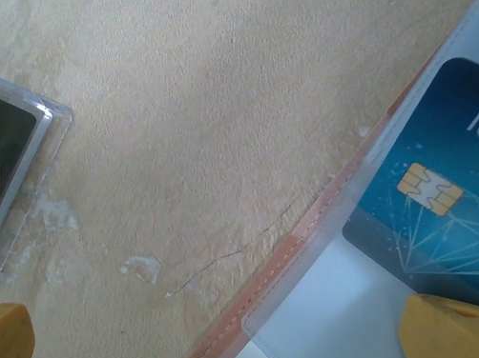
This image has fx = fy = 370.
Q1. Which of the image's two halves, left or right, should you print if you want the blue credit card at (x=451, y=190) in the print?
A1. right

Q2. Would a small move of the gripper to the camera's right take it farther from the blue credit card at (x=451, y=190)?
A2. no

